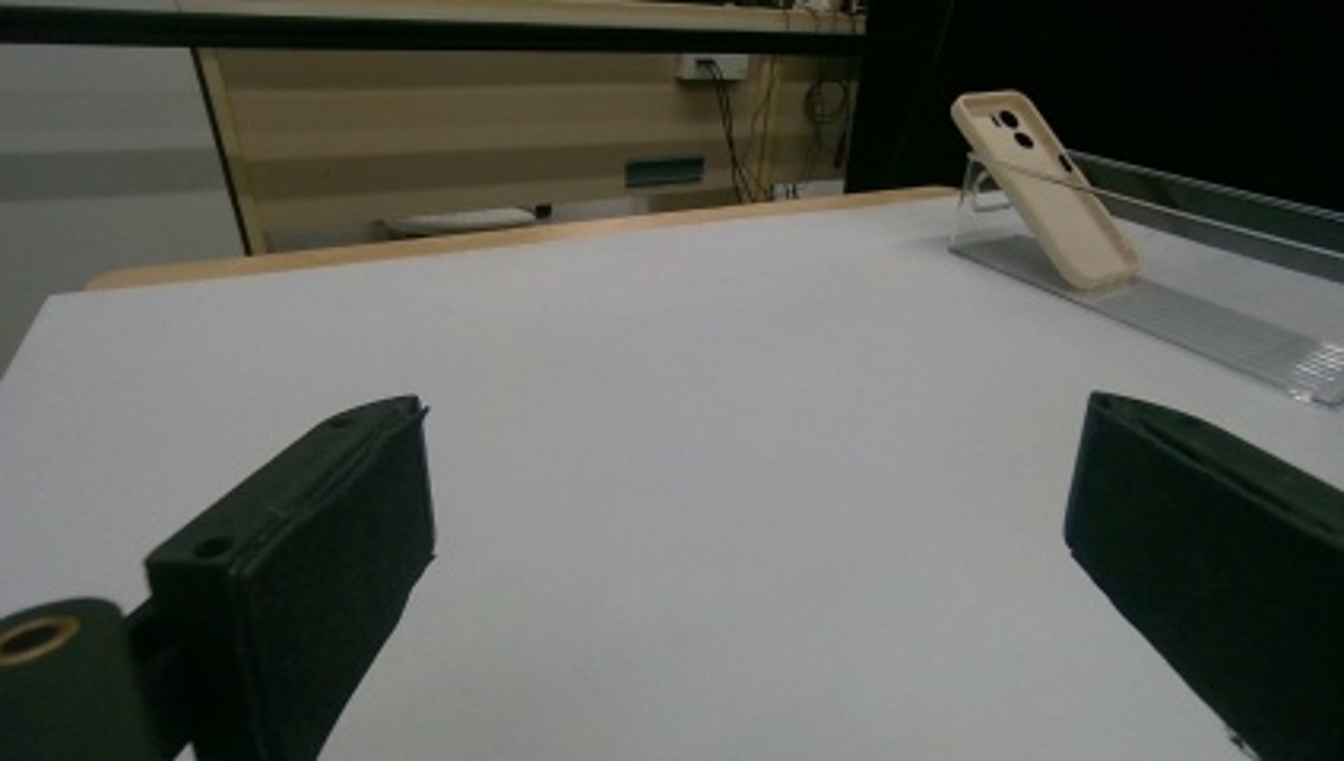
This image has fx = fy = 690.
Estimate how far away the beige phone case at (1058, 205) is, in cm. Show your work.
Real size ≈ 17.6 cm
Edges: (974, 93), (1116, 283)
Apparent size = √((1116 − 974)² + (283 − 93)²) = 237 px
Depth = focal length × real size / apparent size = 690 × 17.6 / 237 = 51.2 cm
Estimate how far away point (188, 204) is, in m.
1.234
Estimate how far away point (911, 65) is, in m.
1.498
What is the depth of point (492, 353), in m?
0.347
